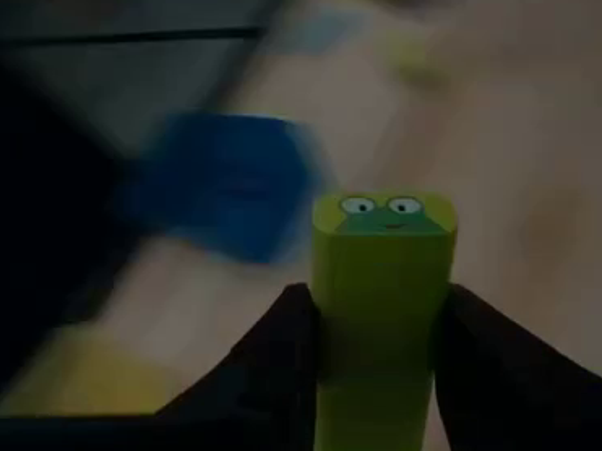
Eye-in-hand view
What's the depth of the lime block at [380, 330] in this frame? Give it in millimetres. A rough figure will do. Digits only.
Answer:
98
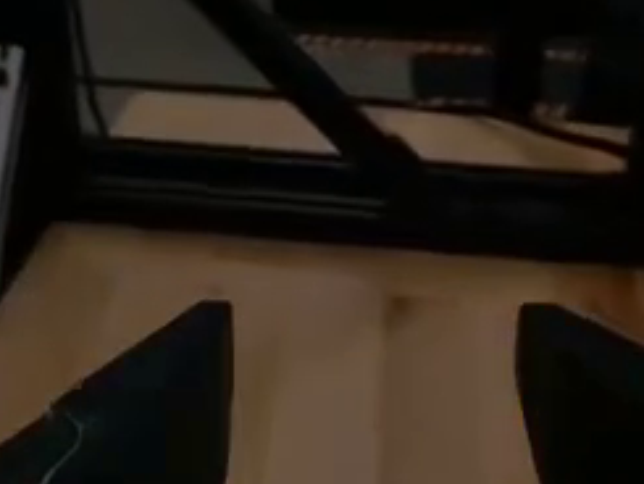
What's the depth of point [553, 277] in this frame? Give it in millimetres. A rough figure will do. Digits only.
Answer:
473
